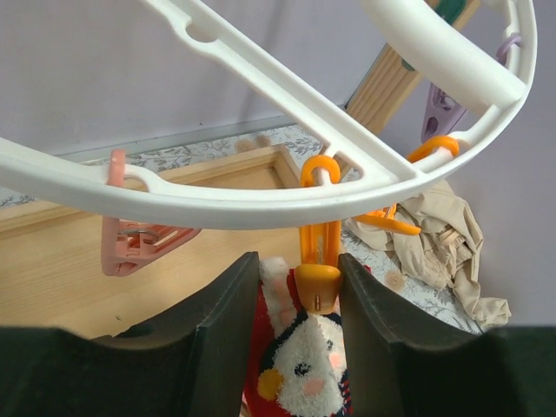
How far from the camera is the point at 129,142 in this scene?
2.036 ft

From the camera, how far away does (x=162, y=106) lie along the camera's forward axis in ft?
1.958

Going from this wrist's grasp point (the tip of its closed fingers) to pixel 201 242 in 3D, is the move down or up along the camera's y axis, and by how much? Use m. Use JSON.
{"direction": "down", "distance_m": 0.031}

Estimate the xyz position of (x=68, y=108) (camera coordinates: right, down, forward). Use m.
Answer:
(-0.281, -0.135, 0.520)

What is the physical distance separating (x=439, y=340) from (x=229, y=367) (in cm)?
5.0

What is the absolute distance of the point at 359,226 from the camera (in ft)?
2.050

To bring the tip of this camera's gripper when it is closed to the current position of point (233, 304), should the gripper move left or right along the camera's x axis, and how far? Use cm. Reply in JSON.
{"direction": "left", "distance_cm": 2.0}

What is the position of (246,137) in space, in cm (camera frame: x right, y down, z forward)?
(-5.7, -13.1, 70.1)

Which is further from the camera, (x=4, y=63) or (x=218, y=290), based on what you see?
(x=4, y=63)

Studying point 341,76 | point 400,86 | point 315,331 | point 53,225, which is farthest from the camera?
point 341,76

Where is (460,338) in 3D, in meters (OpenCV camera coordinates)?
(0.034, 0.024, 0.066)

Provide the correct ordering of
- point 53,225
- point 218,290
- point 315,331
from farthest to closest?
point 53,225 > point 315,331 > point 218,290

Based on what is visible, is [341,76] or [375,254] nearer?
[375,254]

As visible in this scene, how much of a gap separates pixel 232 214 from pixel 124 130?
568mm

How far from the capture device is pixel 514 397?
0.103 ft

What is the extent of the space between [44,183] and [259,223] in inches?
2.09

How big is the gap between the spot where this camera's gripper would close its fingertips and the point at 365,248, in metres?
0.531

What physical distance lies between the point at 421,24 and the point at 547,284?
632mm

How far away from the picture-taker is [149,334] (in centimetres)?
7.2

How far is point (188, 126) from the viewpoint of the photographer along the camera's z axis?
66.7 cm

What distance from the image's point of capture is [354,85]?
0.801 m

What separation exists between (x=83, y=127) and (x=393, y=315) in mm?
587

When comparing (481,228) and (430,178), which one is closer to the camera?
(430,178)

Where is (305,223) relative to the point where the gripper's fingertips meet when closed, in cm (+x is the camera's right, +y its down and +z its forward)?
(0.0, -1.6, -3.9)

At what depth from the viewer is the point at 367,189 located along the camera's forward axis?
11.6 centimetres

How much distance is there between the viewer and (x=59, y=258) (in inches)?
19.58

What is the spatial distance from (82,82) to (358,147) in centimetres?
48.3
